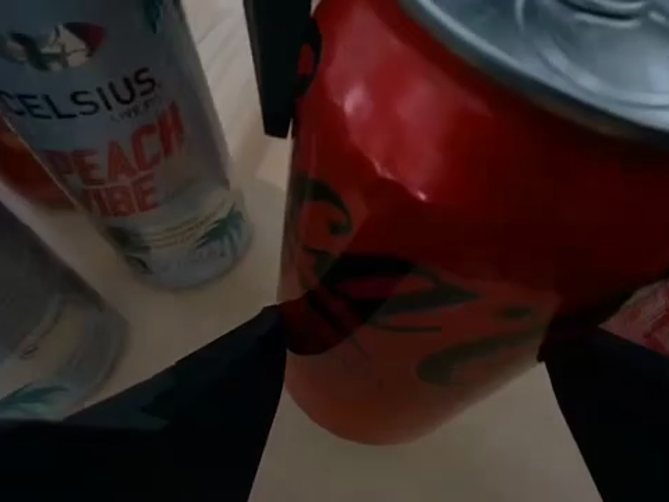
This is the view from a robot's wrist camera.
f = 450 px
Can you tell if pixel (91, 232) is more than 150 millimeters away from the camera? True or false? true
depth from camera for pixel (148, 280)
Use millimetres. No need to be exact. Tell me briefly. About 194 millimeters from the camera.
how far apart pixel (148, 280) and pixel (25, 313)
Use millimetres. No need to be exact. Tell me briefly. 56 millimeters or so.
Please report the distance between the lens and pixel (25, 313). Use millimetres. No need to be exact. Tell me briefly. 140 millimeters or so.
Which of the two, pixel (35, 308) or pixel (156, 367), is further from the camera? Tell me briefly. Pixel (156, 367) is further away.
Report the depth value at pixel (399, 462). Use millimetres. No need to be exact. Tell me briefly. Somewhere near 156 millimeters.
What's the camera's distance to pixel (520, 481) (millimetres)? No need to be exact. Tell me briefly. Somewhere near 151 millimeters.
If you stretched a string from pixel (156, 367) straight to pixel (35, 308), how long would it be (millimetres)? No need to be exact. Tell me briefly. They're about 49 millimeters apart.
